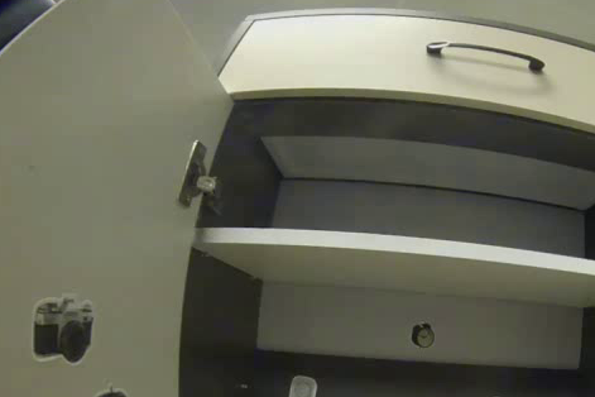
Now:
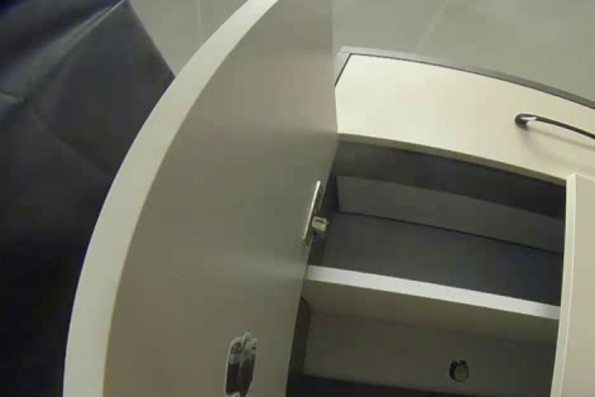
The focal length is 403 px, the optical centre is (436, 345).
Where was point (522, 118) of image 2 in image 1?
[434, 46]
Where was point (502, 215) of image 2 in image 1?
[447, 159]
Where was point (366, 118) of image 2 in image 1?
[265, 73]
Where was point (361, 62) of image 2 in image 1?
[264, 25]
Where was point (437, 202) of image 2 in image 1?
[373, 153]
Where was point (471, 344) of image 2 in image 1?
[436, 305]
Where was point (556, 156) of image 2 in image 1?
[479, 80]
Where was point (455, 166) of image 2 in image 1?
[369, 105]
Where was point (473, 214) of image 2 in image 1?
[416, 162]
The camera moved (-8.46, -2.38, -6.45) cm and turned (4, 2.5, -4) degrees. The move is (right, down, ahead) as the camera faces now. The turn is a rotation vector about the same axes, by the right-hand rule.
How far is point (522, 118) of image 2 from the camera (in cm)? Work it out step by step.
Same point in image 1: (434, 46)
Lens distortion: too large to triangulate
Depth by eye ≈ 38.7 cm
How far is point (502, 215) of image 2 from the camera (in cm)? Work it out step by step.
Same point in image 1: (447, 159)
Lens distortion: too large to triangulate
Depth by eye ≈ 55.5 cm
